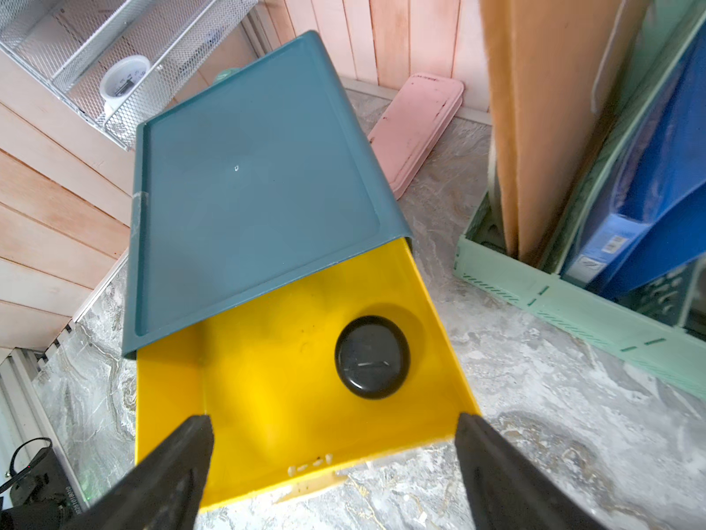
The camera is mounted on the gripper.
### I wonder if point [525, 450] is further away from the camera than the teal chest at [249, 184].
yes

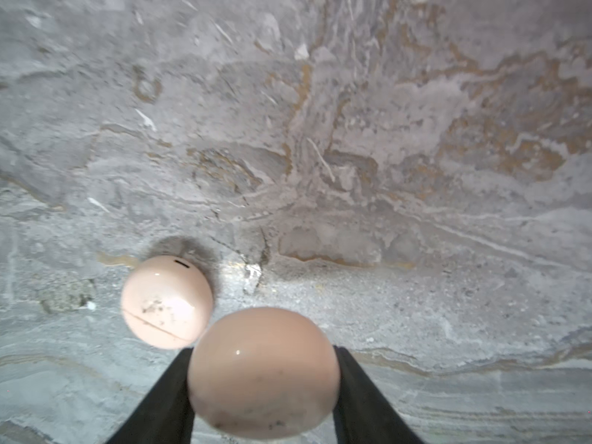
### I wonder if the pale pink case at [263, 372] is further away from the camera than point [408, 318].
no

